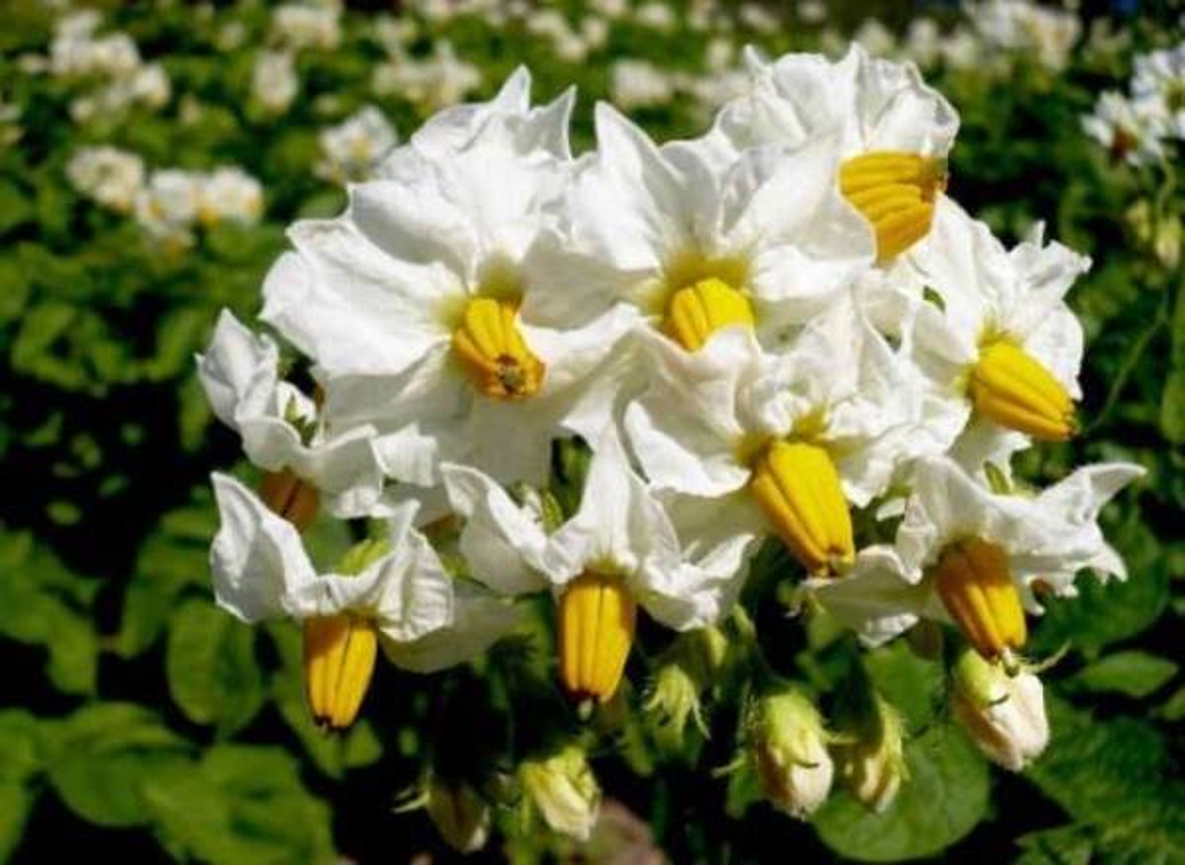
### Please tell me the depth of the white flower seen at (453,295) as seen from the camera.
Roughly 18.6cm.

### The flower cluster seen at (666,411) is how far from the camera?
It's about 17.9cm away.

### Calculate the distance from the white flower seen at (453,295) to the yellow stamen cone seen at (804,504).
Just about 3.0cm.

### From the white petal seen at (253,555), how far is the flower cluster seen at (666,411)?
Roughly 3.2cm.

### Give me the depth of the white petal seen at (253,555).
The camera is 18.7cm from the white petal seen at (253,555).

